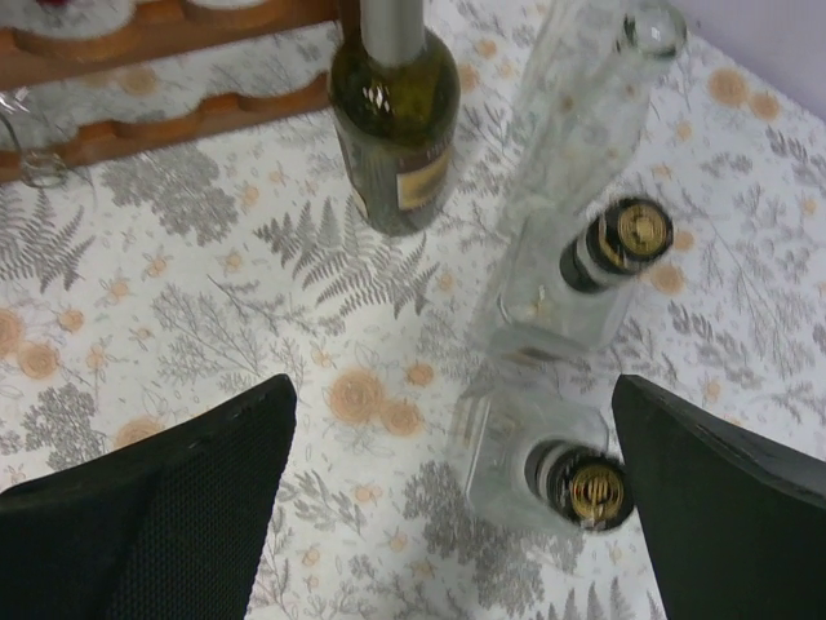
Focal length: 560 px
The approach-axis offset between the TCP and the wine rack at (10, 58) is 0.245 m.
Horizontally, the wine rack is offset from the gripper to the left.
The lateral move that lines the hand up with the labelled bottle at (540, 474) is 0.032 m to the right.
Along the tool axis, the labelled bottle at (540, 474) sits beyond the tool tip by 0.009 m.
